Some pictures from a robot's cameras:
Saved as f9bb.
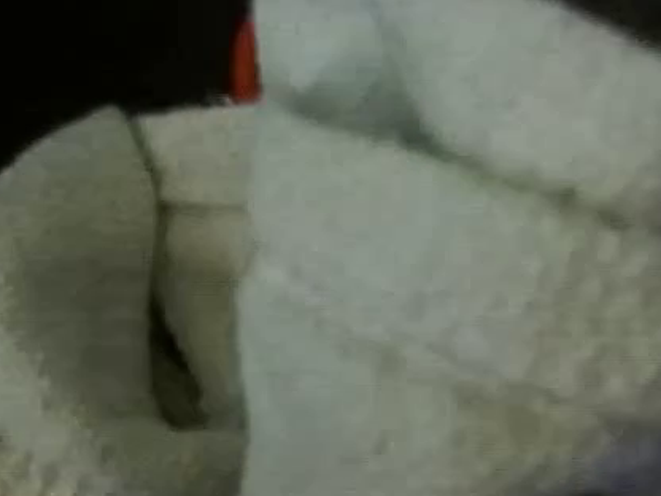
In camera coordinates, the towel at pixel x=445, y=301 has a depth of 5 inches.
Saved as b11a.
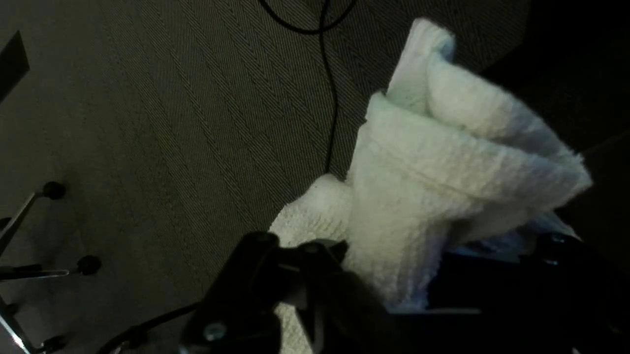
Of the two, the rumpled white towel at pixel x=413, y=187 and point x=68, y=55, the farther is point x=68, y=55.
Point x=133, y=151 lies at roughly 58 inches from the camera.
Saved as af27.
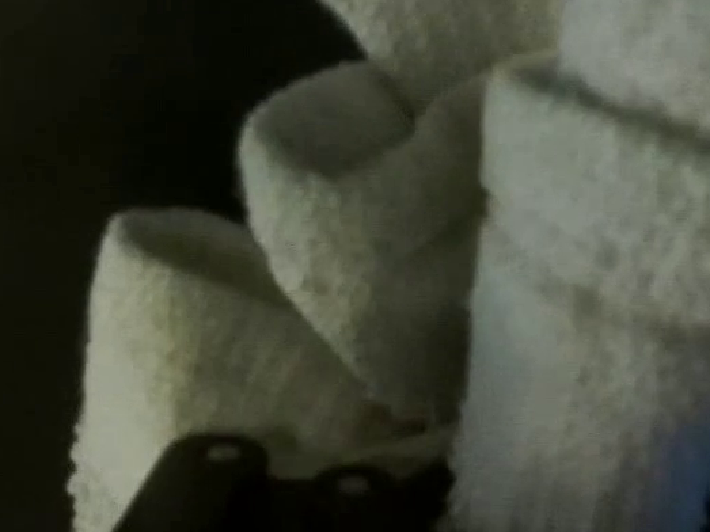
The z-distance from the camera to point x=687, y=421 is 4 inches.
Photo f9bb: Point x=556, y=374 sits 5 inches from the camera.
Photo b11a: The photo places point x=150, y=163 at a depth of 56 inches.
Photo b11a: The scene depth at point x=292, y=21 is 44 inches.
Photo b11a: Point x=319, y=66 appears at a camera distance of 42 inches.
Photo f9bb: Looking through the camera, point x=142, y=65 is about 7 inches away.
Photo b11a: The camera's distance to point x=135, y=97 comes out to 58 inches.
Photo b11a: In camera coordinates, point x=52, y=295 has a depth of 67 inches.
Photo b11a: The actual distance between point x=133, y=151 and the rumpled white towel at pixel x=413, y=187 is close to 61 inches.
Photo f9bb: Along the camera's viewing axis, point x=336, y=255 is 5 inches out.
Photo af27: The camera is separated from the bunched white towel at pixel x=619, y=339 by 4 inches.
